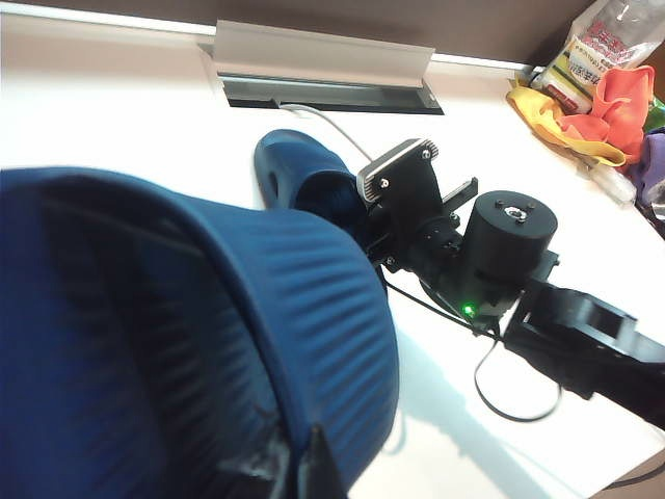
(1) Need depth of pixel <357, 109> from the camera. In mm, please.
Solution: About 717 millimeters.
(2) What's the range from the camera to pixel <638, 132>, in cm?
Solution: About 83.4 centimeters.
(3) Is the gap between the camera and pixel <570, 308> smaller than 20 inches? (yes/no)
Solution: Yes.
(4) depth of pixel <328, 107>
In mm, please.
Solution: About 692 millimeters.
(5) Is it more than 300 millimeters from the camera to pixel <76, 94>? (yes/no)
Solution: Yes.
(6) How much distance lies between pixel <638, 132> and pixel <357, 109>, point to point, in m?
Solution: About 0.511 meters.
